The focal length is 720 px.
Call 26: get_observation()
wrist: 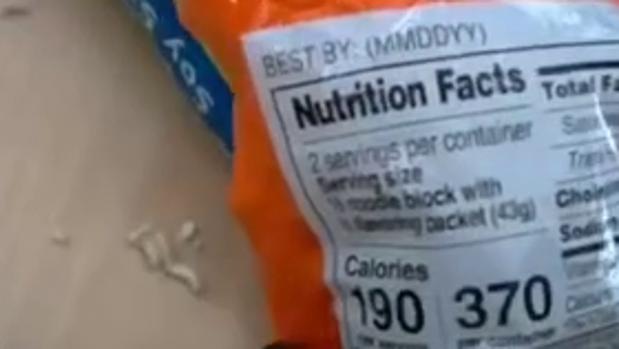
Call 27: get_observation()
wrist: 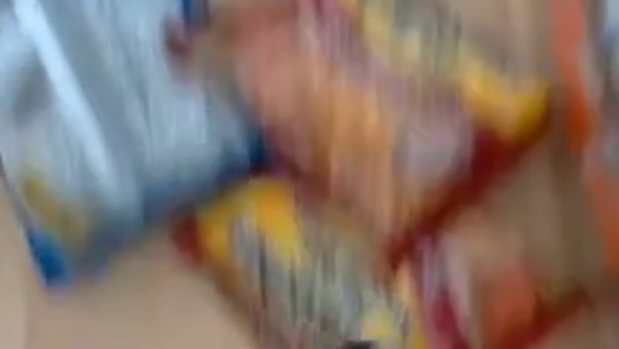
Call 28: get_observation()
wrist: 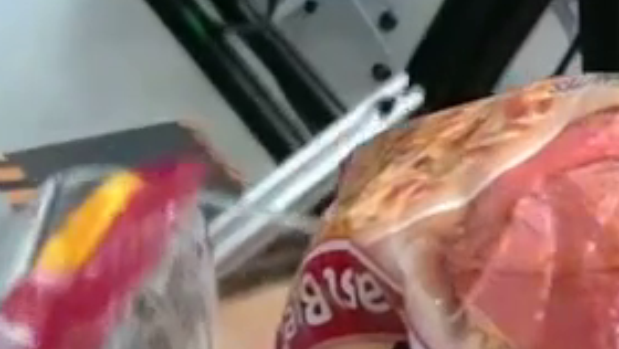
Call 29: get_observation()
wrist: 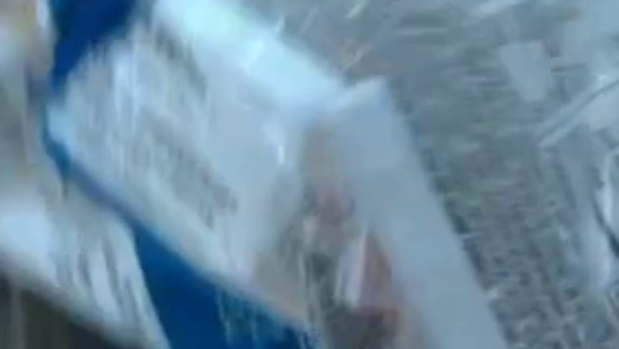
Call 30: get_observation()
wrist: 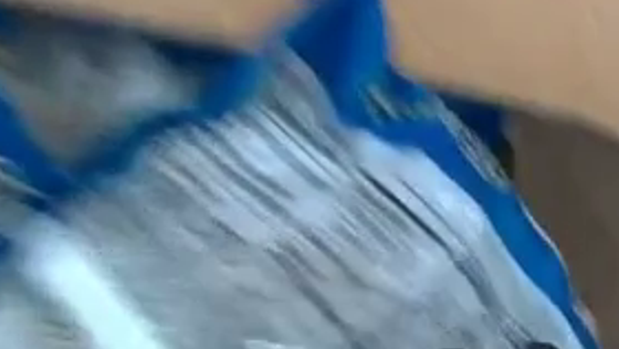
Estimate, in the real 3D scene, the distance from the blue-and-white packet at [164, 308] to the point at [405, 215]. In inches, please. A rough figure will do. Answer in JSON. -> {"value_in": 2}
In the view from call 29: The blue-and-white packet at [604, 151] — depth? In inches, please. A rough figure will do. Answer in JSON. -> {"value_in": 3}
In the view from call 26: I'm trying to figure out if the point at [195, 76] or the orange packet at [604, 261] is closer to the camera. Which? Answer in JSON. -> {"value": "orange packet at [604, 261]"}
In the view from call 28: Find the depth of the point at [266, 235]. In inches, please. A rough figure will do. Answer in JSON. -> {"value_in": 14}
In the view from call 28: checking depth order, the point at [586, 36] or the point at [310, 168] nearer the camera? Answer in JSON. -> {"value": "point at [586, 36]"}
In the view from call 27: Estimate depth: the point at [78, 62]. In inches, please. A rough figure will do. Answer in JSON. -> {"value_in": 12}
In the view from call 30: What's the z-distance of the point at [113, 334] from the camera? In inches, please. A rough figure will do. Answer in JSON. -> {"value_in": 6}
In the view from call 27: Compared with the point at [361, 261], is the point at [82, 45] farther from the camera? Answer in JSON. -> {"value": true}
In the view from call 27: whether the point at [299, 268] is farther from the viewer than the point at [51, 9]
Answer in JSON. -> {"value": false}
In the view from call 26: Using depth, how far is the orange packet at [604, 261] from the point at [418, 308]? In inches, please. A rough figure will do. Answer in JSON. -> {"value_in": 1}
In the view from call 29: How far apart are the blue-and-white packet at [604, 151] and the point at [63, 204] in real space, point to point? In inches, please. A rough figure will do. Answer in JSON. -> {"value_in": 4}
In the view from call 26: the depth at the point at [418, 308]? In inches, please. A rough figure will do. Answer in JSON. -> {"value_in": 4}
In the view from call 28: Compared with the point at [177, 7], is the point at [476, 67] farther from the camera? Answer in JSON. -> {"value": false}
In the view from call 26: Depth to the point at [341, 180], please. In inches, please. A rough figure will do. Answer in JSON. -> {"value_in": 4}
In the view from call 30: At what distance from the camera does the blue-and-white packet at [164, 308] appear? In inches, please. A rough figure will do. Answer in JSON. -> {"value_in": 6}
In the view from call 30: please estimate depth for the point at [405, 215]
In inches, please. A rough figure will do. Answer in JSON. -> {"value_in": 6}
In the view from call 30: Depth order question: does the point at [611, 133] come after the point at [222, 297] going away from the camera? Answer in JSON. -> {"value": true}
